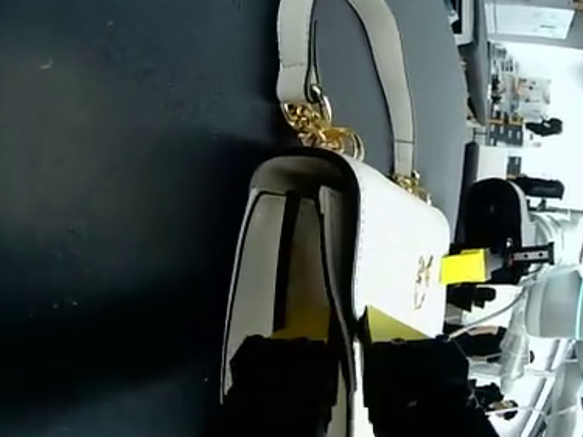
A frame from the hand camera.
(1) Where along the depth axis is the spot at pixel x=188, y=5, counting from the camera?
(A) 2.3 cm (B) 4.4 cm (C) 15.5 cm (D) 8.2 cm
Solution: (D)
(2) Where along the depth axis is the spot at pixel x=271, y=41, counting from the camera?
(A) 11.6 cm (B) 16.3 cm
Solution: (A)
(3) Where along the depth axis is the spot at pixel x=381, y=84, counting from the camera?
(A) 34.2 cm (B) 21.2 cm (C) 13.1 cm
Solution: (B)
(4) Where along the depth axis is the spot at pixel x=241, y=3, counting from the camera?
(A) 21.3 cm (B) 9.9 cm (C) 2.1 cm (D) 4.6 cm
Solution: (B)
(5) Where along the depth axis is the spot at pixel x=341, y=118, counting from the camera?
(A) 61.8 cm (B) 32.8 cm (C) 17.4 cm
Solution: (C)
